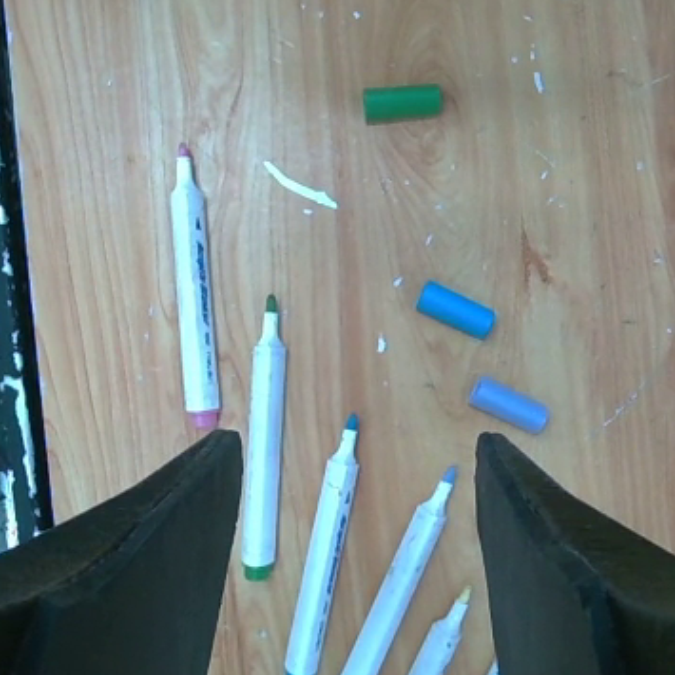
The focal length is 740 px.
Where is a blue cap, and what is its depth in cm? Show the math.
Position in the image: (459, 312)
Edge pixels: (420, 294), (490, 327)
Size in pixels = √((490 - 420)² + (327 - 294)²) = 77 px
Physical size ≈ 3.1 cm
Distance = focal length · physical size / size in pixels = 740 · 3.1 / 77 = 29.8 cm
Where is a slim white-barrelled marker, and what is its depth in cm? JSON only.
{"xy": [413, 556], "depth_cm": 29.5}
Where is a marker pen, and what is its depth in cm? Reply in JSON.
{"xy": [327, 537], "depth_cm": 29.2}
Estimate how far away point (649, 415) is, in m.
0.308
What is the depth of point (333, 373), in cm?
30.0
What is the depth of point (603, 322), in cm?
30.6
